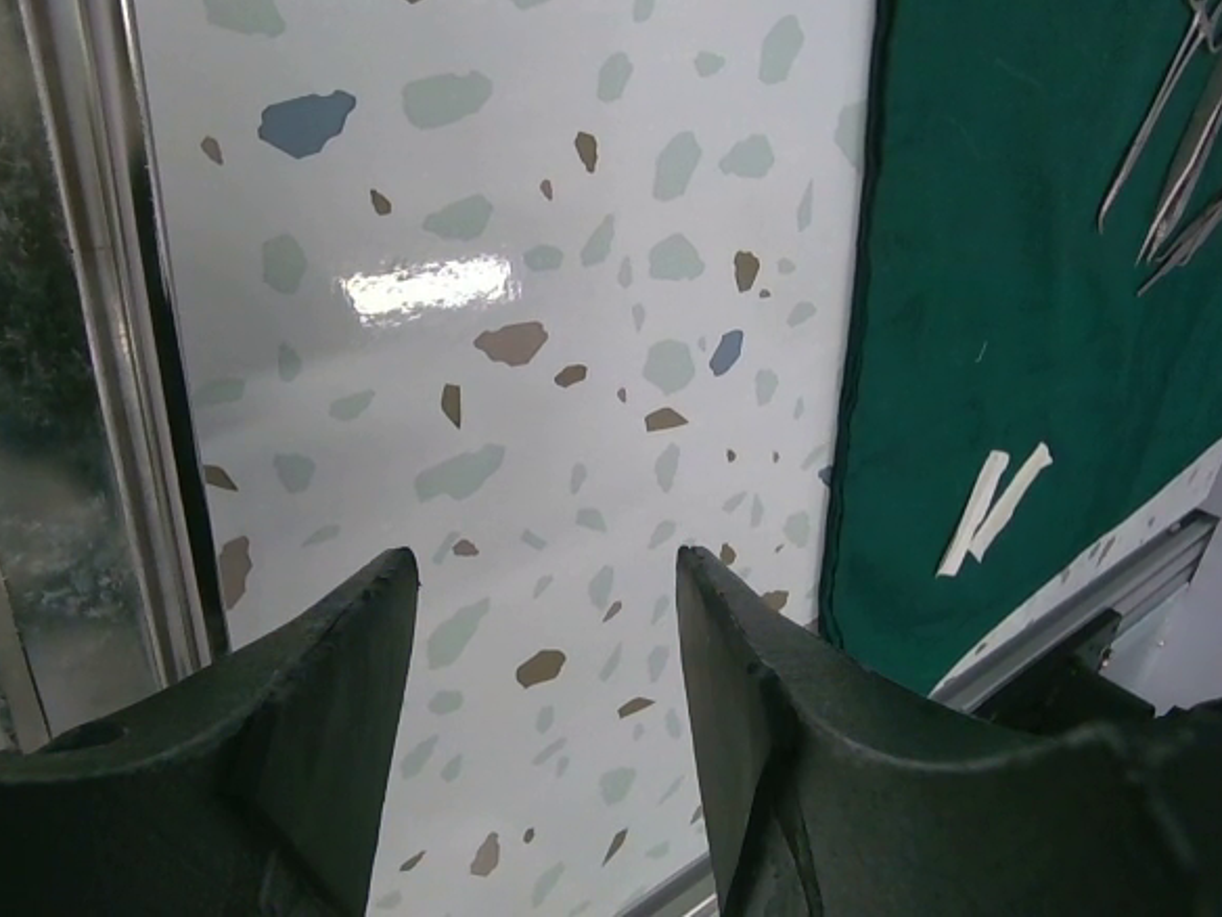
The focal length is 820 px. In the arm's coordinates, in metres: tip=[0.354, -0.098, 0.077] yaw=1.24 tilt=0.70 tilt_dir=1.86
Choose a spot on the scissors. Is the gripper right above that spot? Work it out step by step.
Scissors: at (1210, 28)
Where the gripper would land: (399, 421)
Gap right in the picture ~ 0.396 m
Gap up in the picture ~ 0.090 m
Picture right, in the arm's axes = (cos(yaw), sin(yaw)) = (cos(1.24), sin(1.24)) = (0.325, 0.946)
Picture up, in the arm's axes = (-sin(yaw), cos(yaw)) = (-0.946, 0.325)
Move = gap right * picture right + gap up * picture up = 0.396 * (0.325, 0.946) + 0.090 * (-0.946, 0.325) = (0.044, 0.404) m
Goal = tip + move = (0.354, -0.098) + (0.044, 0.404) = (0.398, 0.306) m
Length of the move = sqrt(0.044**2 + 0.404**2) = 0.406 m
Lined up (within 0.02 m)? 0.406 >= 0.02, so no
